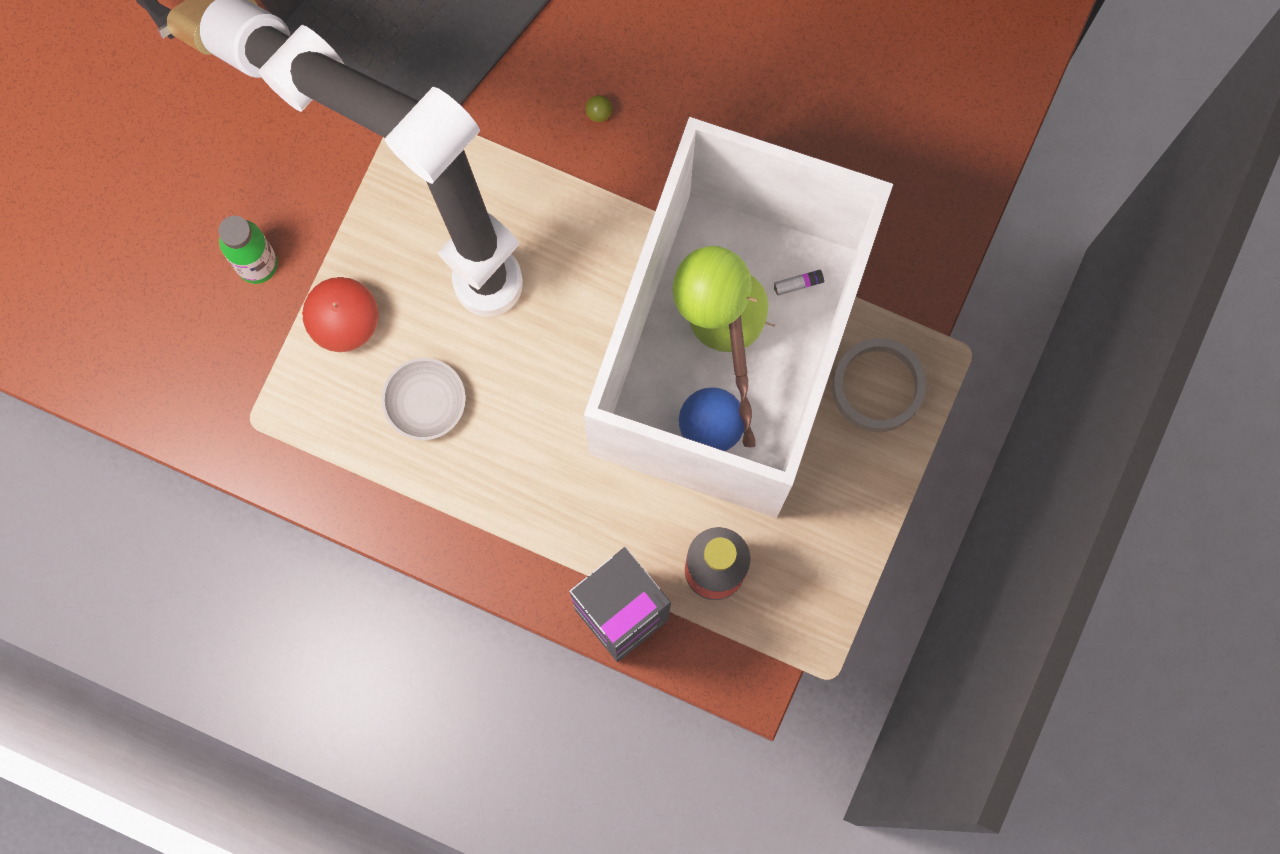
depth of the battery at pixel column 798, row 282
Measure in m. A rough figure will do. -> Roughly 2.2 meters.
distance from the box at pixel column 621, row 604 to the battery at pixel column 798, row 282? Measure in m. A rough figure will do. -> Around 0.4 meters.
Please report the distance between the lens and pixel column 151, row 150. Measure in m. A rough figure will do. -> I'd estimate 2.2 meters.
how far away is the box at pixel column 621, row 604 from the camera in this shot
Measure in m. A rough figure will do. -> About 2.0 meters from the camera.
If you measured straight from the ball at pixel column 711, row 418 to pixel column 151, row 150 with a ruler, what would you get? Measure in m. A rough figure will do. -> 0.7 meters
Work out how far pixel column 374, row 827 is from pixel column 772, row 464. Measure in m. A rough figure will do. -> Around 0.8 meters.
what is distance of the ball at pixel column 711, row 418 to the camera
Measure in m. A rough figure will do. -> Its depth is about 2.1 meters.
